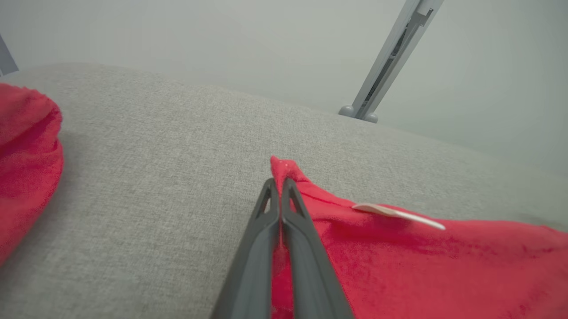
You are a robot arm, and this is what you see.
The spot at (175,22) sits forty-eight centimetres from the camera.
The z-distance from the camera to the spot at (383,134) is thirty centimetres.
From the lens, the spot at (260,106) is about twenty-seven centimetres away.
Between the spot at (65,134) and the spot at (291,113), the greater distance from the camera belongs to the spot at (291,113).
The spot at (234,102) lies at roughly twenty-six centimetres from the camera.
The vector from the spot at (260,106) to the spot at (383,134) has a length of seventeen centimetres.
Seen from the camera, the spot at (434,184) lies at a depth of twenty-three centimetres.
